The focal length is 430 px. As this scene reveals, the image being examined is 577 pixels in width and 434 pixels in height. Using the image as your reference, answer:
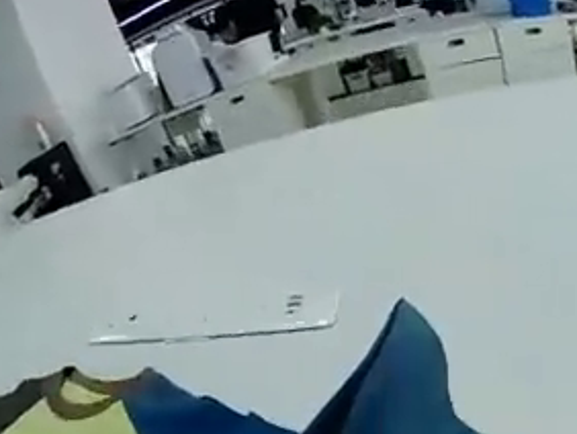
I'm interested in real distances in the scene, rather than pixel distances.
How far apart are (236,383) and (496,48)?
2016mm

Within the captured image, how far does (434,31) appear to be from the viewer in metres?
1.974

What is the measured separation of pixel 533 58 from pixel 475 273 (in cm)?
191.0

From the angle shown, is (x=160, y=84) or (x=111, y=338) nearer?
(x=111, y=338)

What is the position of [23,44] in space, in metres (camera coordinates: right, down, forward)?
(-1.656, -1.125, 2.201)

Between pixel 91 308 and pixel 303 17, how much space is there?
16.709 feet

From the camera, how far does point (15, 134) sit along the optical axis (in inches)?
98.62

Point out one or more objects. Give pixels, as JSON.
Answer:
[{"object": "blue sleeve", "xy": [420, 416]}]

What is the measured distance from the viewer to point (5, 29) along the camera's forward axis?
2164 millimetres

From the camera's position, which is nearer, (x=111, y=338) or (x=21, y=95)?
(x=111, y=338)

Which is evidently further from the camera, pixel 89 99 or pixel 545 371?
pixel 89 99

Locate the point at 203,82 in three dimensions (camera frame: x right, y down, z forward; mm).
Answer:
(-459, -735, 2251)

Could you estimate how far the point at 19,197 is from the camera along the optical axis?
2194 millimetres

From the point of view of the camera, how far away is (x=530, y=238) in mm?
348

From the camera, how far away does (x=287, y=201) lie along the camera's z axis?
2.006ft

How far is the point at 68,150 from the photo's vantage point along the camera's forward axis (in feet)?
8.067

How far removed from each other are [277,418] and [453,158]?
423 millimetres

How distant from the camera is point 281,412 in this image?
28.0 cm
